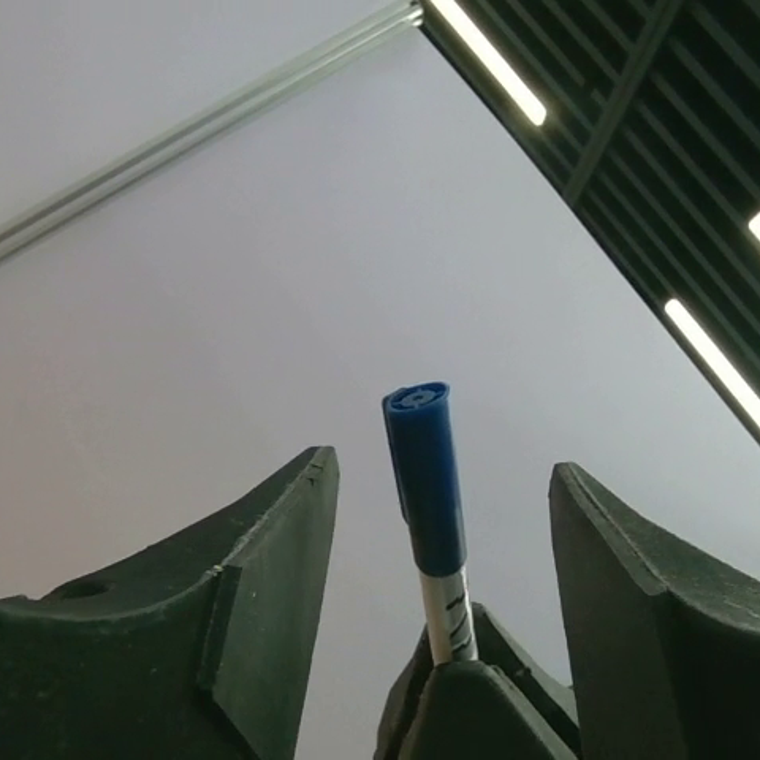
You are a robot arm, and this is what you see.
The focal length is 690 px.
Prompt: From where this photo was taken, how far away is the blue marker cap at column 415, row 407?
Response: 4.6 inches

